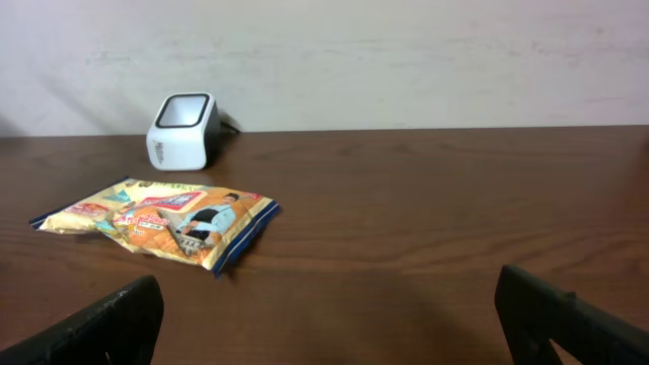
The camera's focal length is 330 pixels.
> Should the end effector go left or right so it's aligned with the bag at (190, 223)?
Left.
> How far is the bag at (190, 223) in front of your fingers, counting only the direction they point?
19.0 cm.
